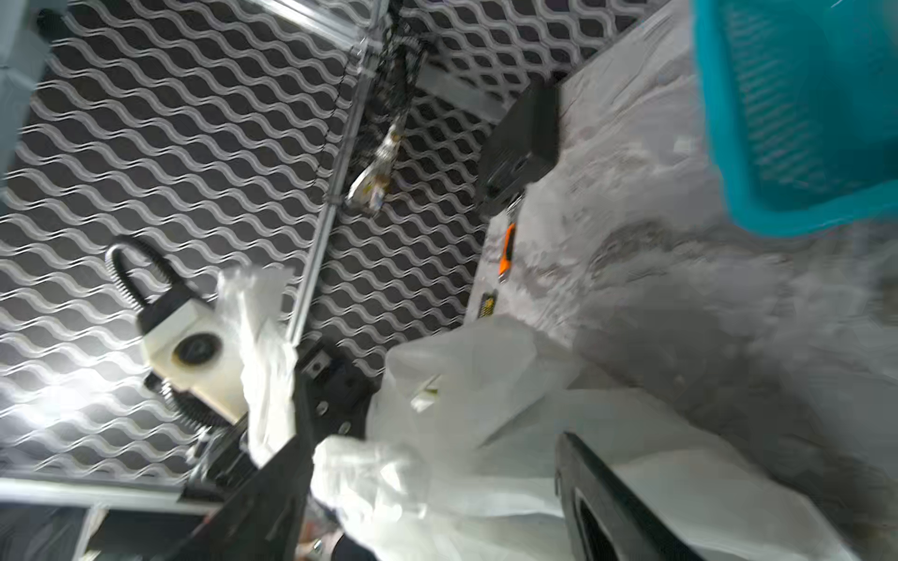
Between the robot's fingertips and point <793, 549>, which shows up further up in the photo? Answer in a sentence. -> In the photo, the robot's fingertips appear further up.
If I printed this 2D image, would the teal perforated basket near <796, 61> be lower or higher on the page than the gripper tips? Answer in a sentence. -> In the 2D image, the teal perforated basket near <796, 61> appears higher than the gripper tips.
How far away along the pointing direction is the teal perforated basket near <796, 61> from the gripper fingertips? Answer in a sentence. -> In the pointing direction, the distance still to close between the jaws and the teal perforated basket near <796, 61> is 25.1 cm.
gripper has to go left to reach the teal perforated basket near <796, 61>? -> Nope
